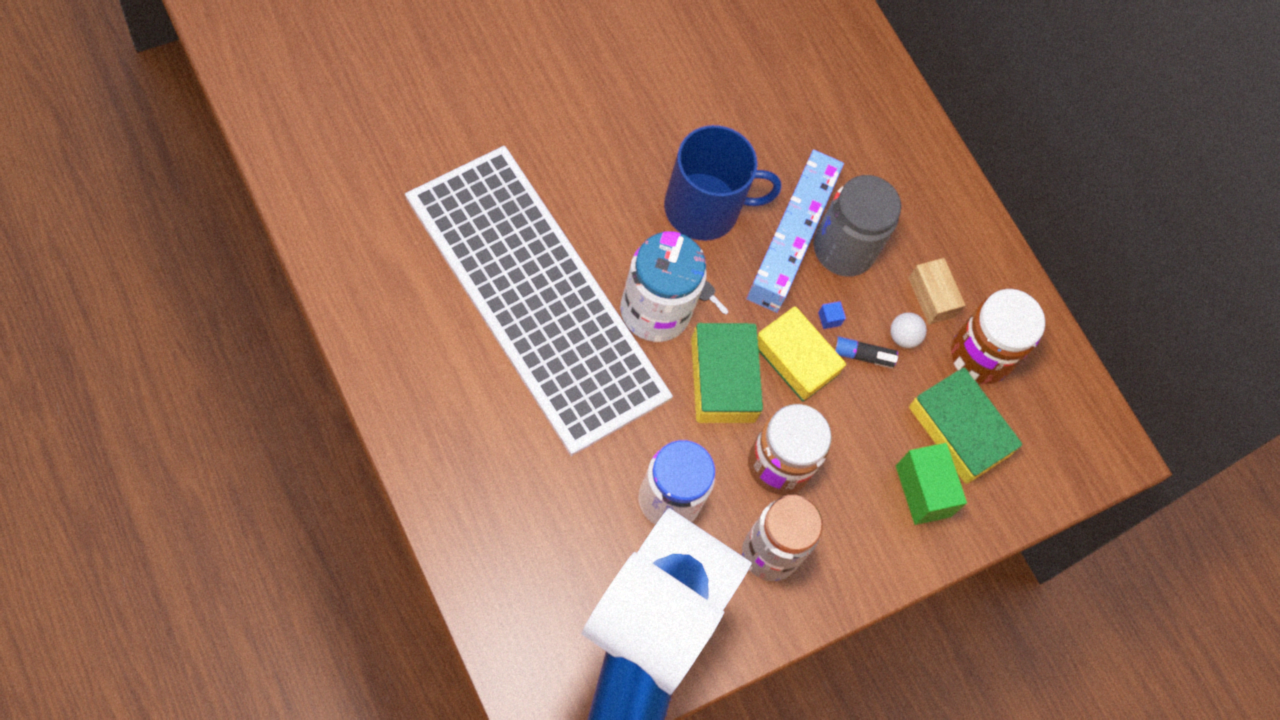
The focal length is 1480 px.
The straight-line distance between the keyboard seen at [538, 300] and the block seen at [930, 483] is 0.5 meters.
The picture puts the jar seen at [663, 286] at a depth of 1.5 meters.
Measured from the camera, the block seen at [930, 483] is 1.6 meters away.
In camera coordinates, the keyboard seen at [538, 300] has a depth of 1.6 meters.
Measured point to point, the surface at [478, 219] and the surface at [558, 368] are 0.2 meters apart.
The distance between the lens and the surface at [478, 219] is 1.7 meters.
The surface at [790, 563] is at a depth of 1.5 meters.
